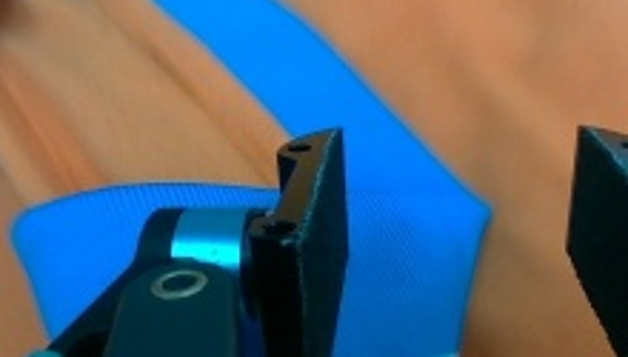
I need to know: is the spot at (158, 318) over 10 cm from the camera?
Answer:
no
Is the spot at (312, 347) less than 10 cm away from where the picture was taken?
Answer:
yes
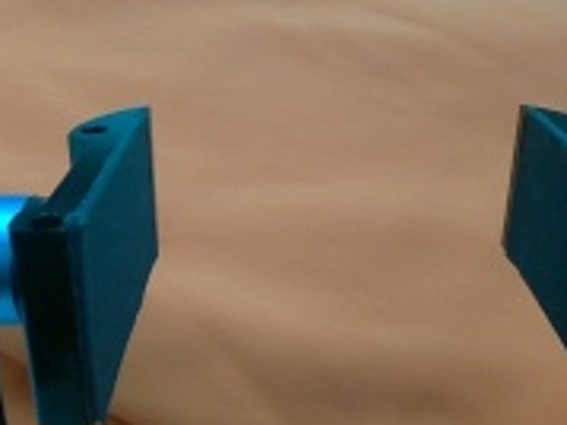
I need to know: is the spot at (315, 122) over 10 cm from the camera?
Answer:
yes
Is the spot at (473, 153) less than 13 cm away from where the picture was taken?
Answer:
no
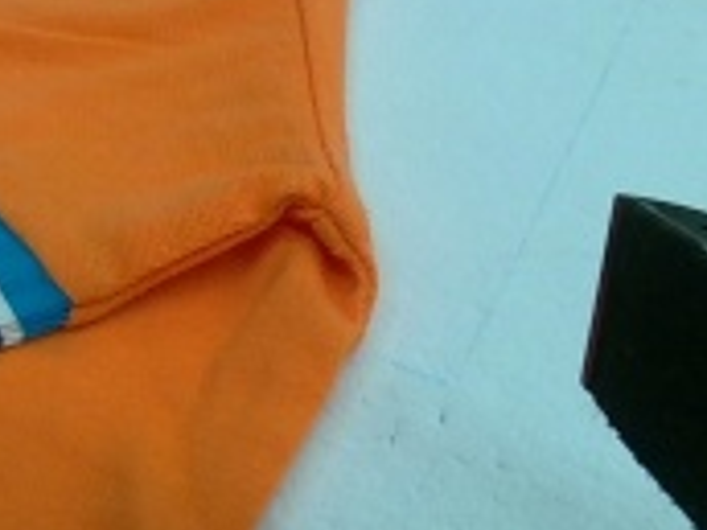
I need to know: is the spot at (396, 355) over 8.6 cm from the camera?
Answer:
yes
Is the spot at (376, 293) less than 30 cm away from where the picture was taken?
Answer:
yes
